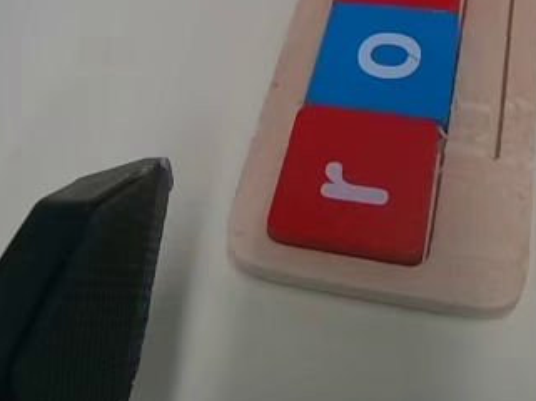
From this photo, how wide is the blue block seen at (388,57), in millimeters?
Just about 32mm.
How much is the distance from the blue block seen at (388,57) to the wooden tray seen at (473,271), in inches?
About 2.0in, straight-line.
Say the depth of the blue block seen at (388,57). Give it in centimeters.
About 15.1cm from the camera.
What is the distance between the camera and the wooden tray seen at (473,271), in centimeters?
Its depth is about 12.5cm.
